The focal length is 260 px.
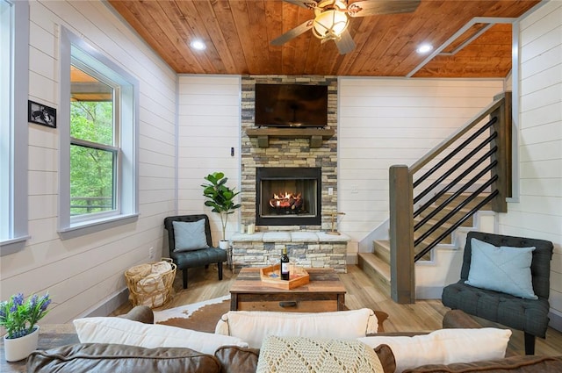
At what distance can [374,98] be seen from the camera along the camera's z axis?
4.22 metres

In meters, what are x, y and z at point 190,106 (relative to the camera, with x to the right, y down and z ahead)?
(-1.45, -1.29, 4.11)

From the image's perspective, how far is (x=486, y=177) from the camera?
418 cm

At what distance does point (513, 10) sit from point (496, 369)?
3.47 m

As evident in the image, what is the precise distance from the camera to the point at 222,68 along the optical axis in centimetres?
392

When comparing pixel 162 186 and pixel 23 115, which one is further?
pixel 162 186

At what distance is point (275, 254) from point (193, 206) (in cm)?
154

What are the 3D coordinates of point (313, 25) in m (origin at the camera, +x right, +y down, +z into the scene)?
(0.27, -1.32, 2.08)

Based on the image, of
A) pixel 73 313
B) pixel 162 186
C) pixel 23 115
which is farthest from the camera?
pixel 162 186

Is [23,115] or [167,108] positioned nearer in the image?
[23,115]

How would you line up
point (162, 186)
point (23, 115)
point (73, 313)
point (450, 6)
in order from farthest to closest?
1. point (162, 186)
2. point (450, 6)
3. point (73, 313)
4. point (23, 115)

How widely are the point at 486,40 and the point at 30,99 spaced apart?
189 inches

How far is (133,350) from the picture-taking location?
2.54 ft

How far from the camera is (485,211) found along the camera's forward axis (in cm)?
289

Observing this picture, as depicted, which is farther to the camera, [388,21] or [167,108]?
[167,108]

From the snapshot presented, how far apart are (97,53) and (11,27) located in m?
0.76

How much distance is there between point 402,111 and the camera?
423 centimetres

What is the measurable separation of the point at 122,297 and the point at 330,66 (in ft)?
13.1

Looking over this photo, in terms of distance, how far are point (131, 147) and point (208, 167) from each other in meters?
1.34

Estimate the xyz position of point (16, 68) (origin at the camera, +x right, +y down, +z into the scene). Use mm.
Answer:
(-1684, -748, 1623)

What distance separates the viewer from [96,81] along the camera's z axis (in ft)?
8.49

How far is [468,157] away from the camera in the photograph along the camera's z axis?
9.77ft

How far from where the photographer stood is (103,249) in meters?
2.44
